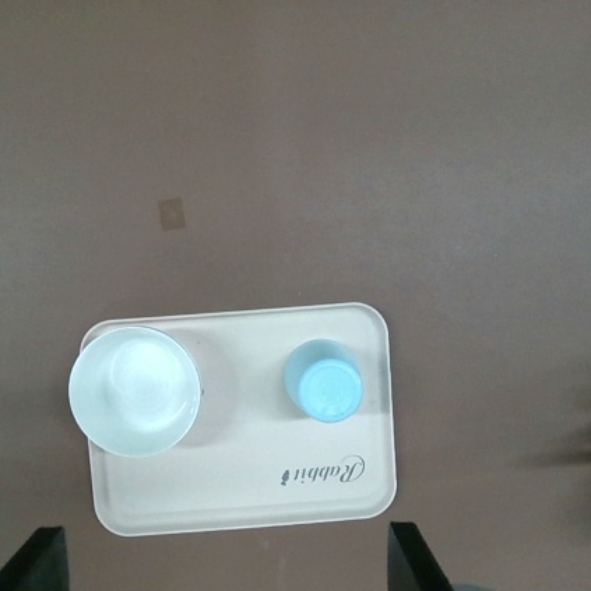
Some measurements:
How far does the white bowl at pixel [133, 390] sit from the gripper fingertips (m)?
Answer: 0.386
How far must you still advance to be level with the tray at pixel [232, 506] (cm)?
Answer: 38.1
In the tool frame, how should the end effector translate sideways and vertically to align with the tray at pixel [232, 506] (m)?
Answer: 0.023 to the left, then 0.155 down
